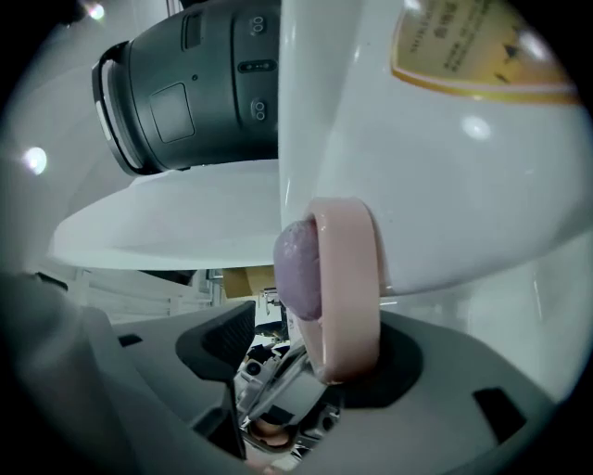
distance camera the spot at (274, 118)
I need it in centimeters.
In this image, the depth of the spot at (274, 118) is roughly 30.3 centimetres.

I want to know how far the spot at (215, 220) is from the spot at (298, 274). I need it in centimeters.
The estimated distance from the spot at (298, 274) to the spot at (215, 220) is 26.5 centimetres.

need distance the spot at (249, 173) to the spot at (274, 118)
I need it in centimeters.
The 3D distance between the spot at (249, 173) and the spot at (274, 118) comes to 16.8 centimetres.

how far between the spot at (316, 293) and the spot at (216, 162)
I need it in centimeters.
Between the spot at (316, 293) and the spot at (216, 162), the distance is 49.6 centimetres.

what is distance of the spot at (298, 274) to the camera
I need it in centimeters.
In this image, the depth of the spot at (298, 274) is roughly 6.7 centimetres.

